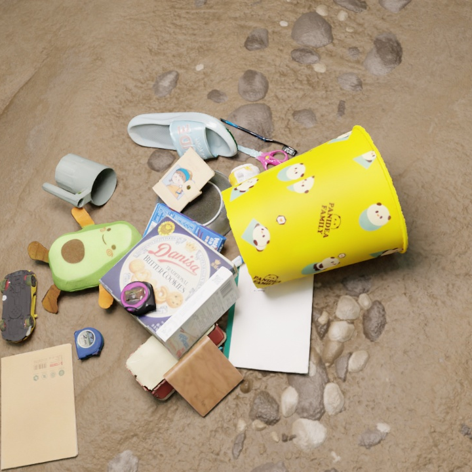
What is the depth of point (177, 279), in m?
1.05
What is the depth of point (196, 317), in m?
0.98
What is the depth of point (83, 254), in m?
1.13
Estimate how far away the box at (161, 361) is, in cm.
105.7
